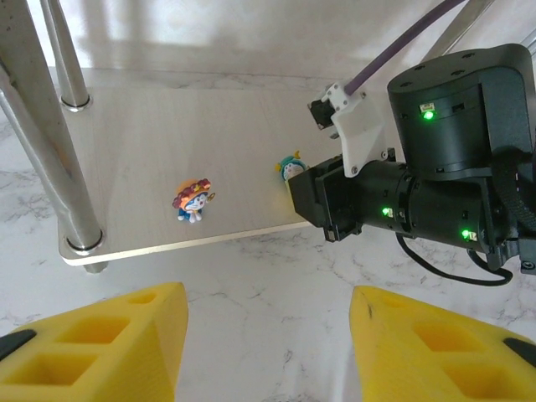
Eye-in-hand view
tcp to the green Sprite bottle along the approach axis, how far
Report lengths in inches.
no green Sprite bottle in view
Q: lateral offset of the red-orange-topped figurine seen at [193, 201] from the end effector's fingertips. Report lengths in inches.
left 2.7 inches
